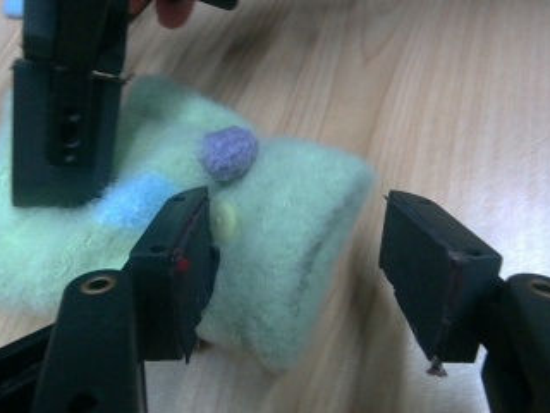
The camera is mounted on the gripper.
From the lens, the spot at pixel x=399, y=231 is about 0.09 m away.
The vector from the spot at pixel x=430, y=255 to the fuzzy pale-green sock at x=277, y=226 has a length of 0.04 m.
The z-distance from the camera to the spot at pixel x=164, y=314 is 0.07 m.
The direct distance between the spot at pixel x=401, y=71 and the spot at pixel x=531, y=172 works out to 0.06 m.
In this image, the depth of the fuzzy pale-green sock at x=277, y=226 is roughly 0.10 m.
